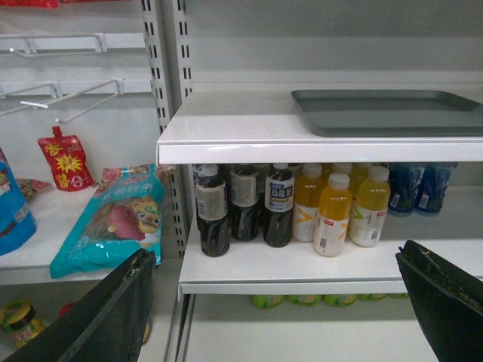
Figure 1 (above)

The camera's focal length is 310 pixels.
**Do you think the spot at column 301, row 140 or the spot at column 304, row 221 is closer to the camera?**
The spot at column 301, row 140.

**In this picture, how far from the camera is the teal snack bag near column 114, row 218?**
24.8 in.

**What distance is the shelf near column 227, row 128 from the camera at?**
20.5 in.

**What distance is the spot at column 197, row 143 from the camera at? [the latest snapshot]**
18.6 in.

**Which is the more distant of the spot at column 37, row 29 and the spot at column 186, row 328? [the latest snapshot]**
The spot at column 186, row 328.

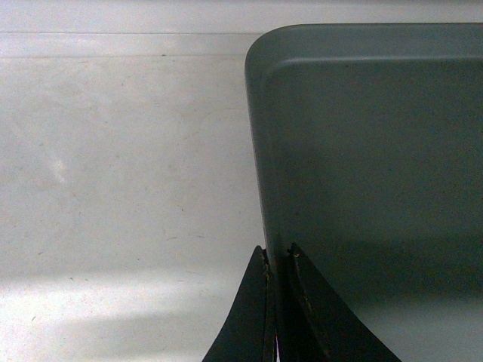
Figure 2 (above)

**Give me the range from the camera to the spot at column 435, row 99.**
6.0 in.

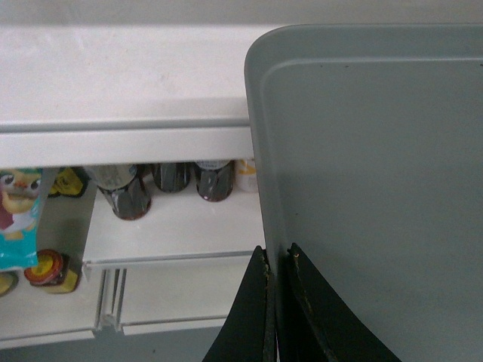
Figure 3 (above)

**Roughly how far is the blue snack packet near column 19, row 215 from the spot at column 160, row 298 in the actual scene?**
15.0 in.

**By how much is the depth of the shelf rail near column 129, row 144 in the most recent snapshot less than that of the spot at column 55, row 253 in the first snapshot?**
14.3 in.

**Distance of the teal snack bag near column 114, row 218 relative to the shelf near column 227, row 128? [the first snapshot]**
12.3 in.

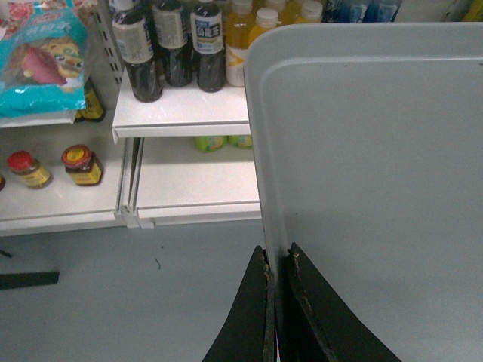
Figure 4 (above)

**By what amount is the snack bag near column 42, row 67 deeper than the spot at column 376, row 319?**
19.2 in.

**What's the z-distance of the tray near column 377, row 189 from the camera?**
4.7 in.

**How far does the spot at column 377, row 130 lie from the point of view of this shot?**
5.3 in.

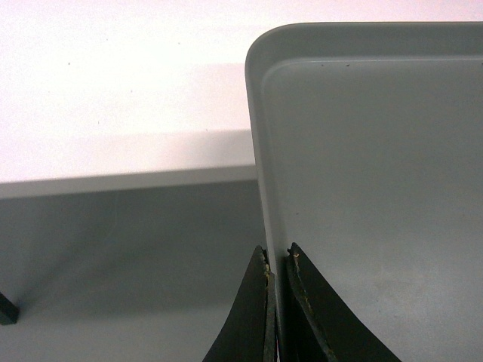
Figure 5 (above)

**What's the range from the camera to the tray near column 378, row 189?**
4.7 in.

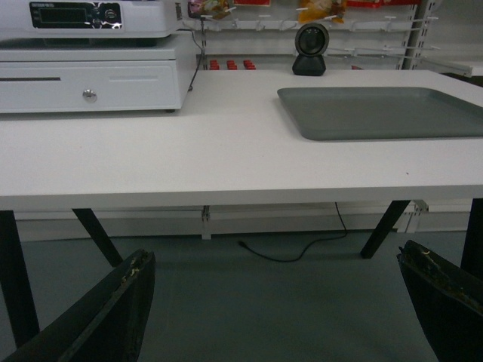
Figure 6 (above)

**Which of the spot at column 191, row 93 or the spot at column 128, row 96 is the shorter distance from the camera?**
The spot at column 128, row 96.

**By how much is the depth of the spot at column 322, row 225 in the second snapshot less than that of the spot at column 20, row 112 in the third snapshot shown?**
5.1 in.

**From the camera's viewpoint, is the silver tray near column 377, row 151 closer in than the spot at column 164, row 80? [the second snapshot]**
Yes.

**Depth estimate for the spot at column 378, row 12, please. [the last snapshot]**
51.3 in.

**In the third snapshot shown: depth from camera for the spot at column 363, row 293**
3.9 in.

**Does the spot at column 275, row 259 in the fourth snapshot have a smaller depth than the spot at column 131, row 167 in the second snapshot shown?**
Yes.

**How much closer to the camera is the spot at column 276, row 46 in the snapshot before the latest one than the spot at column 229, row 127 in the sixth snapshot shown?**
14.3 in.

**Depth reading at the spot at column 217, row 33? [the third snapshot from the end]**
23.5 in.

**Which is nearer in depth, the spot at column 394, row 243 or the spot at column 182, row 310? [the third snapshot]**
The spot at column 394, row 243.

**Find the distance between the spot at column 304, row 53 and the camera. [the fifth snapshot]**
6.2 in.

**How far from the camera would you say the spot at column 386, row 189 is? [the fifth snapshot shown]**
4.7 in.

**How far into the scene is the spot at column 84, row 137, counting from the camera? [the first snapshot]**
32.1 in.

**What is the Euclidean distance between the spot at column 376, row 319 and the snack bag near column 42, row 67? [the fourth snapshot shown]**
27.7 in.

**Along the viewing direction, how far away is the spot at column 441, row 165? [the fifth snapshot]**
5.0 in.

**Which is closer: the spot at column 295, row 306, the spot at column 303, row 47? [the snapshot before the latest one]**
The spot at column 295, row 306.

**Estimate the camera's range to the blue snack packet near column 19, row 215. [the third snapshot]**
16.6 in.

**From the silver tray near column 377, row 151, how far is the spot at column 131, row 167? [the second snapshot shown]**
6.4 in.

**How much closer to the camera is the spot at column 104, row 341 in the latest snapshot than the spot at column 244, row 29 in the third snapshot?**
9.9 in.

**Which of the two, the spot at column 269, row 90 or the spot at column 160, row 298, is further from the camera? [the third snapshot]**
The spot at column 160, row 298.

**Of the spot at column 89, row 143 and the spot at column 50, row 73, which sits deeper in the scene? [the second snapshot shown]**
The spot at column 50, row 73.

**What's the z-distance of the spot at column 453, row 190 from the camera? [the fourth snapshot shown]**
4.7 in.

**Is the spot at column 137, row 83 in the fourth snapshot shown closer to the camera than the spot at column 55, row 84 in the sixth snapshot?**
No.

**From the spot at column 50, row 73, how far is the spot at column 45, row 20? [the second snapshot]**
1.7 in.

